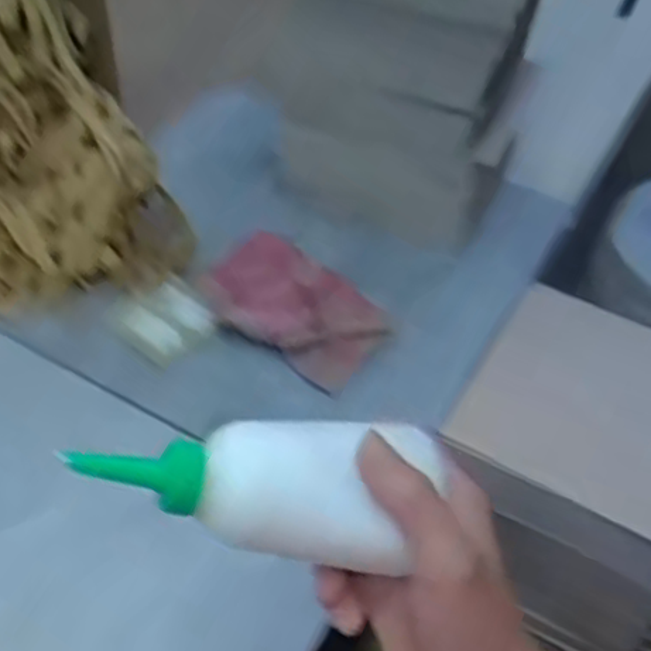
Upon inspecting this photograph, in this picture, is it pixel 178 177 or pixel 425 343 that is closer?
pixel 425 343

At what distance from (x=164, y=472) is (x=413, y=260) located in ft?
1.457

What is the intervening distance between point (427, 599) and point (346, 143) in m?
0.452

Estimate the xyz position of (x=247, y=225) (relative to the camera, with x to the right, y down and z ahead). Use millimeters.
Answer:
(-76, -98, 816)

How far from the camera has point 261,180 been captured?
2.591 feet

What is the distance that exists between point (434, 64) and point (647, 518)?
345mm

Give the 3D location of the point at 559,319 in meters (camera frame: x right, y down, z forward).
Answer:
(0.185, -0.005, 0.670)

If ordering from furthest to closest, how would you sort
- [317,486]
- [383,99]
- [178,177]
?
[178,177] > [383,99] > [317,486]

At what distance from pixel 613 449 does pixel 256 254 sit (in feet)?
1.016

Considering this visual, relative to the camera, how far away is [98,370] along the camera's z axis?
0.632m

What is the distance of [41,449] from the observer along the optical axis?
58.3 cm

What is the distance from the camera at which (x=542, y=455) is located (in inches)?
24.34

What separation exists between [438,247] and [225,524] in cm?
45.9

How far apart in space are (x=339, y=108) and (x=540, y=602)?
1.382ft

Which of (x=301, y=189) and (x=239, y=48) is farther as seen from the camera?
(x=239, y=48)

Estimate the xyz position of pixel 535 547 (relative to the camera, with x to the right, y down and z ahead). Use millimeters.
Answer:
(155, 163, 627)

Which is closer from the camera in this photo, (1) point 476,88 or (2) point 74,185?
(1) point 476,88

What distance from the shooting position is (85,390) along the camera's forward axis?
621mm

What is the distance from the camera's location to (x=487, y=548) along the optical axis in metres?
0.354

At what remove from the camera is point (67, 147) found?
2.249ft

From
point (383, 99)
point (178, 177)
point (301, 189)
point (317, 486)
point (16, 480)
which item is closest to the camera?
point (317, 486)

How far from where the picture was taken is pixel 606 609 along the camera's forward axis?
63.3 centimetres

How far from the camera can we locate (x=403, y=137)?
0.674m
